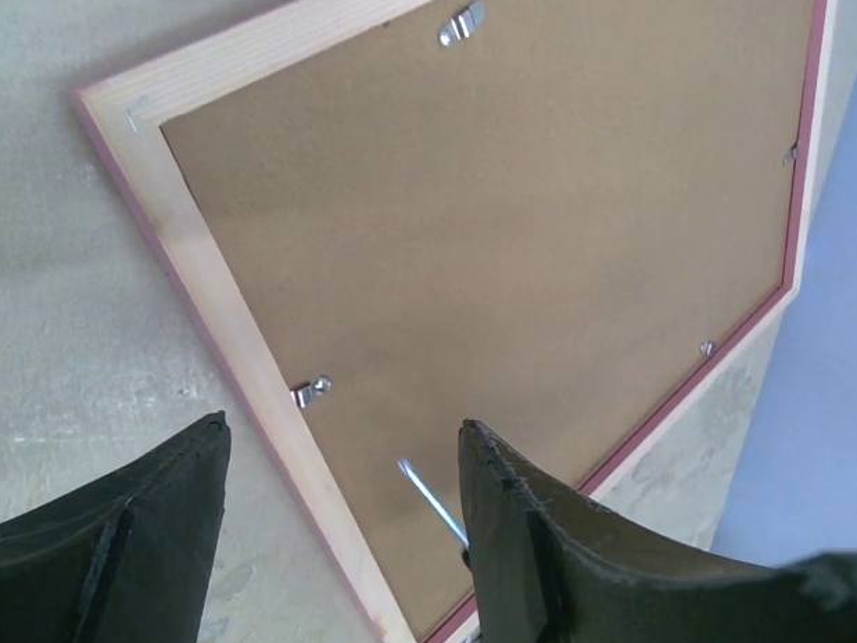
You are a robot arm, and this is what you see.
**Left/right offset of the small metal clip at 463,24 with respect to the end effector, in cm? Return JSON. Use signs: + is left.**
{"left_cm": -4.3}

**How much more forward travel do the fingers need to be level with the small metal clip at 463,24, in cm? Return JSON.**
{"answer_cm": 16.6}

